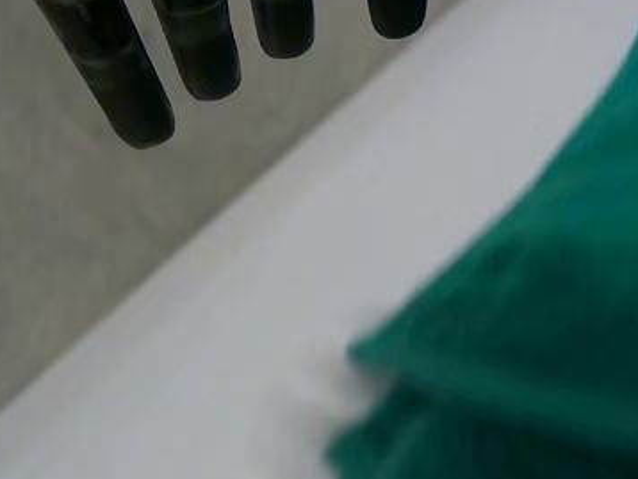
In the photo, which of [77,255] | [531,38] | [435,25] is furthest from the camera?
[435,25]

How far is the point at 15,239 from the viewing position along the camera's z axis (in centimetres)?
59.7

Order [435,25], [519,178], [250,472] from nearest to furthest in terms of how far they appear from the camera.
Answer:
[250,472] < [519,178] < [435,25]

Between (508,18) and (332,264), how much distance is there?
0.961ft

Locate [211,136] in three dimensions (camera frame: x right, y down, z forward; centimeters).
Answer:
(-9.4, -9.2, 65.8)

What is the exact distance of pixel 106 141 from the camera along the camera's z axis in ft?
2.05

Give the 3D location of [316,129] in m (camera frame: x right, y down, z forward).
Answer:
(-0.001, -0.105, 0.689)

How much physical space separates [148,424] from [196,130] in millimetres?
368

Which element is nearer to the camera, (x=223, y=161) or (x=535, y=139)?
(x=535, y=139)

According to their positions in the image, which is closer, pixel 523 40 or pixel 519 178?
pixel 519 178

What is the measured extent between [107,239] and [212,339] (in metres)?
0.28

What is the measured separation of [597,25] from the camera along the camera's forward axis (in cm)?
37.6

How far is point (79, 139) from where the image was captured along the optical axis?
615 mm

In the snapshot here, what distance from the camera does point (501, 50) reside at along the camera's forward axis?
465 millimetres

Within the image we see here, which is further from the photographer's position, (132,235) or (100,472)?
(132,235)

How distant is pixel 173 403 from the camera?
33.5 cm

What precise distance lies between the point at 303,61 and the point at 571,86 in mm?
393

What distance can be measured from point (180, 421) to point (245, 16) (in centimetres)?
44.8

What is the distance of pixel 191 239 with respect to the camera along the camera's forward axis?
65.4 cm

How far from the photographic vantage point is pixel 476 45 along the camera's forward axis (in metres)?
0.53

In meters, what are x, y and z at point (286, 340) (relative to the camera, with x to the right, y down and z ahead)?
(-0.014, 0.045, 0.311)

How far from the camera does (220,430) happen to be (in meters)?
0.28

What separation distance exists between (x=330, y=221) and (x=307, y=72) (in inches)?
12.79
